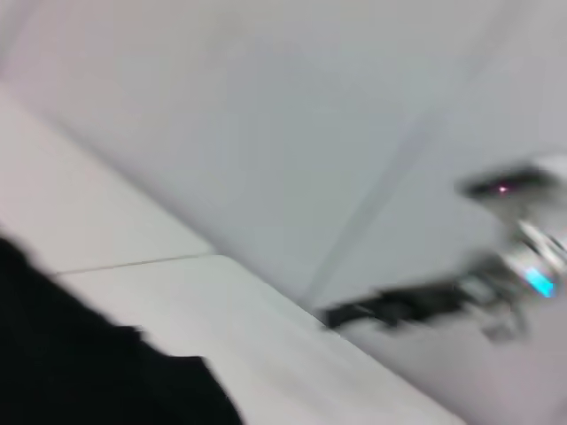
distance from camera to point [189, 265]?
Answer:
About 741 millimeters from the camera.
distance from camera to point [434, 156]?
Answer:
About 782 millimeters from the camera.
distance from camera to point [89, 208]?
Answer:
About 719 millimeters from the camera.
distance from camera to point [44, 120]?
Answer:
About 948 millimeters from the camera.
distance from camera to point [380, 343]?
Answer:
About 813 millimeters from the camera.
